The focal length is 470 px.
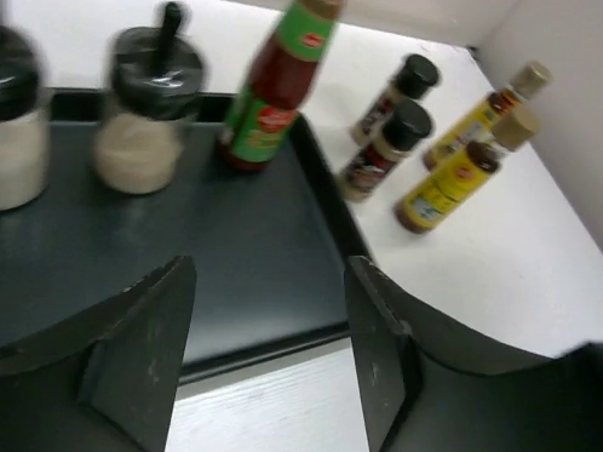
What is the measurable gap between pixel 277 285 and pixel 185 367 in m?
0.100

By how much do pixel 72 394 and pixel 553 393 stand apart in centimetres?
6.0

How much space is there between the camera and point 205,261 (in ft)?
1.172

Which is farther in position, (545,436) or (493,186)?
(493,186)

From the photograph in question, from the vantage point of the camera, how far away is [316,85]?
537 mm

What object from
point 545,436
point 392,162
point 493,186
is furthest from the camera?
point 493,186

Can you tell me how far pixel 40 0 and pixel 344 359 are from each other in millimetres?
420

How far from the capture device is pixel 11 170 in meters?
0.281

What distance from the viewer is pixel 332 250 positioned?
1.369 feet

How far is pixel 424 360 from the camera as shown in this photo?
68 millimetres

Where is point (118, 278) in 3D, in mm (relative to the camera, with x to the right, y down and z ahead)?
(-127, 36, 321)

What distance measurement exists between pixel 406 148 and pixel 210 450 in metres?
0.275

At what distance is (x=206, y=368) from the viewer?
300mm

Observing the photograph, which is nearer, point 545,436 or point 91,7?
point 545,436

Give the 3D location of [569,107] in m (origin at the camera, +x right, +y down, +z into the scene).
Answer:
(0.394, -0.174, 0.699)

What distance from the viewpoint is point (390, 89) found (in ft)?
1.512

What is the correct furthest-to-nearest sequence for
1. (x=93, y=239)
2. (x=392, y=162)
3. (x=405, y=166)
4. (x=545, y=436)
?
1. (x=405, y=166)
2. (x=392, y=162)
3. (x=93, y=239)
4. (x=545, y=436)

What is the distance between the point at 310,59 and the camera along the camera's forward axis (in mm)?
329

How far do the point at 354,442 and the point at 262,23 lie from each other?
459 millimetres

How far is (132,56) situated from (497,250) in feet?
1.373

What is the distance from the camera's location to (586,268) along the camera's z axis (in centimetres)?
58.2

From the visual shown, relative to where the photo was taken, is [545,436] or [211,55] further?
[211,55]

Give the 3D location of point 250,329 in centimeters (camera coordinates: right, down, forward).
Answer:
(-3.8, 7.5, 34.4)
